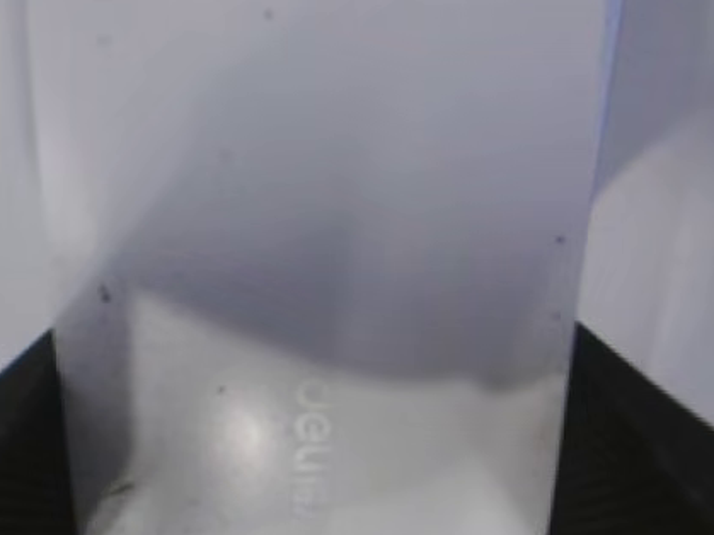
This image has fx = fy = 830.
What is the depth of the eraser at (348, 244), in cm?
9.2
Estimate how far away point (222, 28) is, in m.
0.087
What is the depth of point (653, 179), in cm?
13.8
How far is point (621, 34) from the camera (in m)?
0.128
